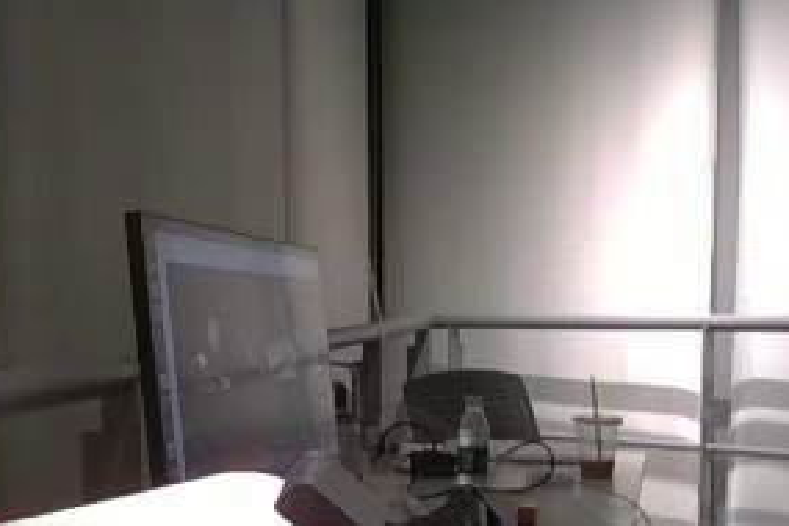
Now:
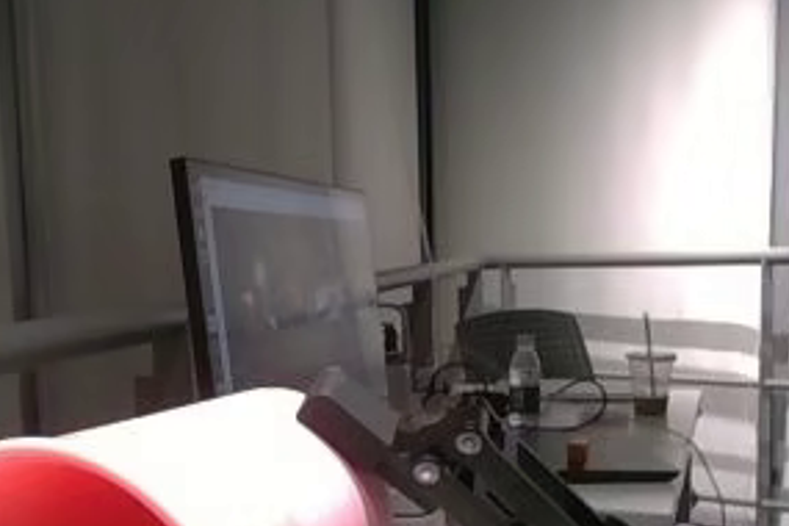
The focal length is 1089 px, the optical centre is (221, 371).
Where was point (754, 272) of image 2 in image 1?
[695, 338]
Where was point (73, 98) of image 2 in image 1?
[26, 147]
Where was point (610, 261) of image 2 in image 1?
[557, 324]
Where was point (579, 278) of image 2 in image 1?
[527, 339]
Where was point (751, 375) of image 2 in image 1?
[693, 438]
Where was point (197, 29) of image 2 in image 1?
[154, 82]
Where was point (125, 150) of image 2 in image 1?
[78, 201]
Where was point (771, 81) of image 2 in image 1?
[712, 152]
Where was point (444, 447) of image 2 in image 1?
out of view
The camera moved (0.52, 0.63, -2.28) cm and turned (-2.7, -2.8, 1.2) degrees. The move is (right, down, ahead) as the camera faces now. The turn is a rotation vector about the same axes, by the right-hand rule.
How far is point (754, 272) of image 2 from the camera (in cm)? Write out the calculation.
Same point in image 1: (695, 338)
Lens distortion: small
Corrected for the turn = (695, 338) rotated by (2.7, 2.8, -1.2) degrees = (760, 274)
Disparity in x = 760 - 754 = 6 px, too small to triangulate
Depth by eye ≈ 275.3 cm
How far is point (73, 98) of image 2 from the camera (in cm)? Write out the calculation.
Same point in image 1: (26, 147)
Lens distortion: small
Corrected for the turn = (26, 147) rotated by (2.7, 2.8, -1.2) degrees = (74, 98)
Disparity in x = 74 - 73 = 1 px, too small to triangulate
Depth by eye ≈ 145.0 cm
